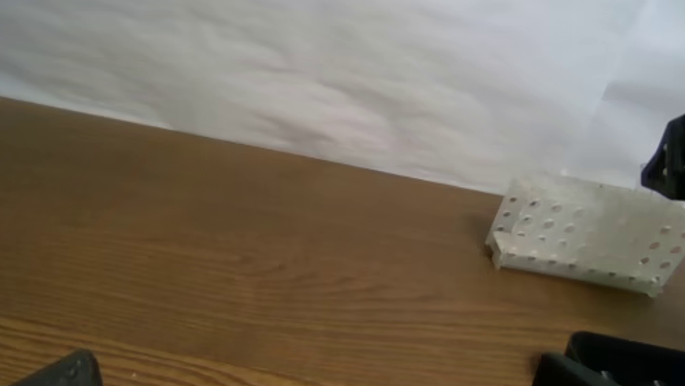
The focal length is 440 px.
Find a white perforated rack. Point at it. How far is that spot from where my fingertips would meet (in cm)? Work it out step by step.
Where the fingertips would meet: at (314, 380), depth ≈ 9.6 cm
White perforated rack: at (603, 234), depth ≈ 45.0 cm
Forward = object depth - fingertip depth = 45.0 - 9.6 = 35.4 cm
Right of the fingertips ≈ 29.7 cm
Down from the fingertips ≈ -1.7 cm
Total distance = sqrt(forward^2 + right^2 + down^2) = sqrt(35.4^2 + 29.7^2 + (-1.7)^2) = 46.2 cm
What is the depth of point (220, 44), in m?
0.57
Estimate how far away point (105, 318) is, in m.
0.33
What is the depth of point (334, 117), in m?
0.60
